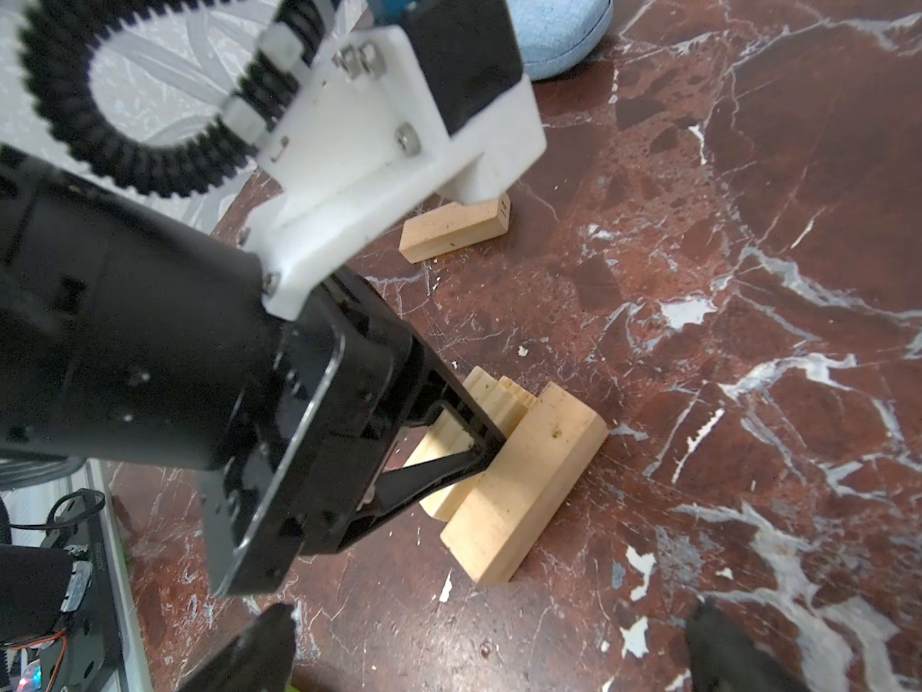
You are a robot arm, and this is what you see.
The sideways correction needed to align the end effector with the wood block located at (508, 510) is 10 mm to the right.
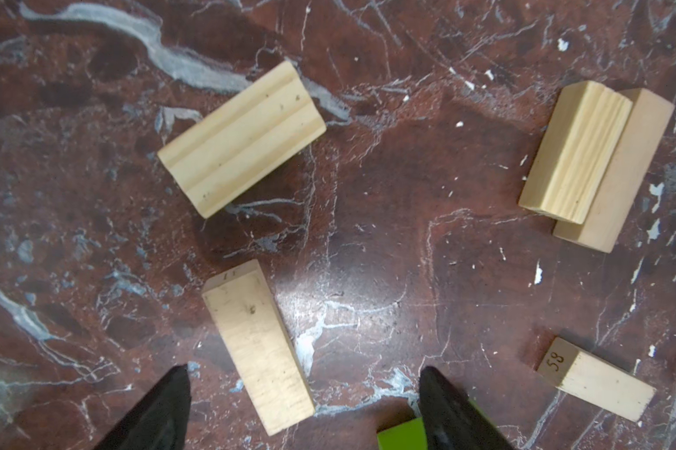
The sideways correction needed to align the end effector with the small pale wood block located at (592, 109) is 137 mm to the right.
